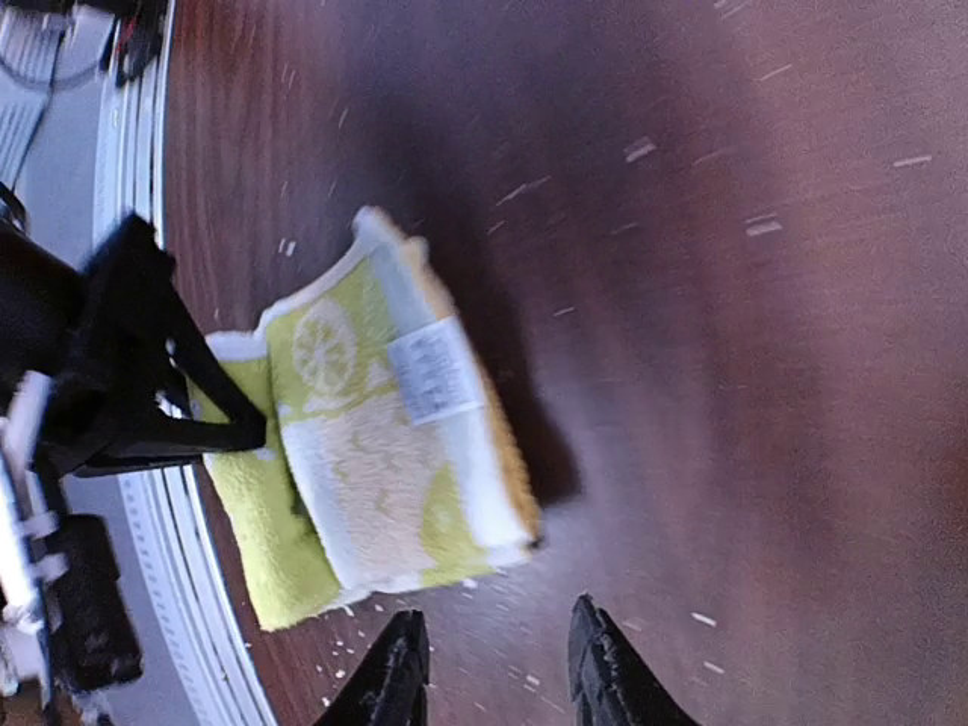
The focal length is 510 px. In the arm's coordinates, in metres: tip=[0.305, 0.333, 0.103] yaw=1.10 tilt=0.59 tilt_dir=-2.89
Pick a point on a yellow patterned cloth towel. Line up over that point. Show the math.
Yellow patterned cloth towel: pixel (384, 484)
Spot straight below the gripper: (598, 520)
Error right in the picture: about -0.077 m
Error up in the picture: about 0.010 m
Picture right, in the arm's axes = (cos(yaw), sin(yaw)) = (cos(1.10), sin(1.10)) = (0.454, 0.891)
Picture up, in the arm's axes = (-sin(yaw), cos(yaw)) = (-0.891, 0.454)
Move = error right * picture right + error up * picture up = -0.077 * (0.454, 0.891) + 0.010 * (-0.891, 0.454) = (-0.044, -0.064) m
Target = tip + move = (0.305, 0.333) + (-0.044, -0.064) = (0.261, 0.269) m
Length of the move = sqrt((-0.044)^2 + (-0.064)^2) = 0.078 m
Lined up to begin with (within 0.02 m)? 0.078 >= 0.02, so no
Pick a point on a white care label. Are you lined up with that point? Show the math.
White care label: pixel (431, 359)
Spot straight below the gripper: (598, 520)
Error right in the picture: about -0.054 m
Error up in the picture: about 0.057 m
Picture right, in the arm's axes = (cos(yaw), sin(yaw)) = (cos(1.10), sin(1.10)) = (0.454, 0.891)
Picture up, in the arm's axes = (-sin(yaw), cos(yaw)) = (-0.891, 0.454)
Move = error right * picture right + error up * picture up = -0.054 * (0.454, 0.891) + 0.057 * (-0.891, 0.454) = (-0.075, -0.022) m
Target = tip + move = (0.305, 0.333) + (-0.075, -0.022) = (0.230, 0.311) m
Length of the move = sqrt((-0.075)^2 + (-0.022)^2) = 0.078 m
Lined up (within 0.02 m)? 0.078 >= 0.02, so no
